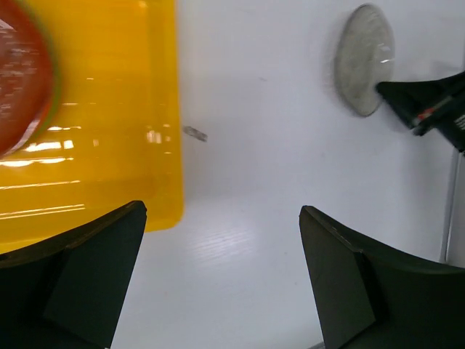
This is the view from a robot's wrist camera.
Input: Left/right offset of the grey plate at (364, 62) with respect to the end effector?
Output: With respect to the gripper tips, the lateral displacement of the grey plate is 20.5 cm to the right.
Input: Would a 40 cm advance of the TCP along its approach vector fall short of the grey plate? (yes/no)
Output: no
